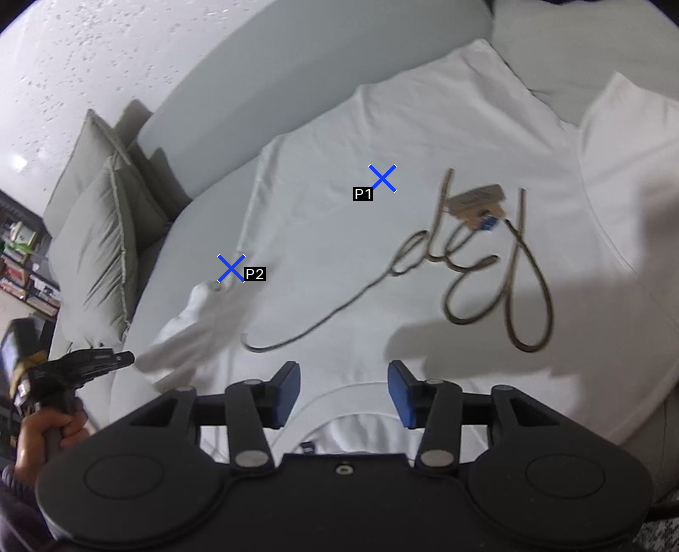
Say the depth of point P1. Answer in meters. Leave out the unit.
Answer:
0.322
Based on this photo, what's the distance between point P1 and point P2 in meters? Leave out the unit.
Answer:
0.225
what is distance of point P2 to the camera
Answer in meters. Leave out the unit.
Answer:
0.400
